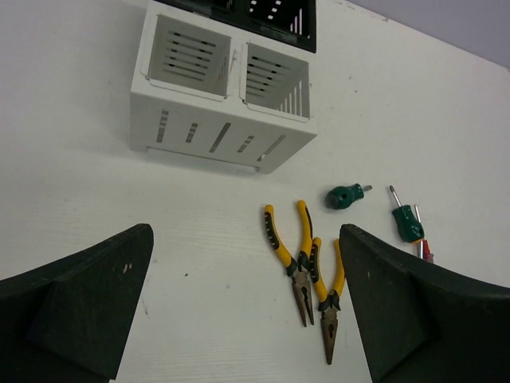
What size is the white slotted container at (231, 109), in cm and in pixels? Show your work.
Actual size ≈ 17.7 cm
Edges: (134, 73), (312, 105)
Size in pixels = √((312 - 134)² + (105 - 73)²) = 181 px
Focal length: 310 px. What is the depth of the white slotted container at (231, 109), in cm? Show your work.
Distance from the camera = focal length · actual size / size in pixels = 310 · 17.7 / 181 = 30.3 cm
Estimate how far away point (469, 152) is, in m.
0.617
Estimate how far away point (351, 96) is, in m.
0.539
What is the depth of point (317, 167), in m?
0.472
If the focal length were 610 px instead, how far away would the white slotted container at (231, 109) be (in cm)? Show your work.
Distance from the camera = focal length · actual size / size in pixels = 610 · 17.7 / 181 = 59.7 cm
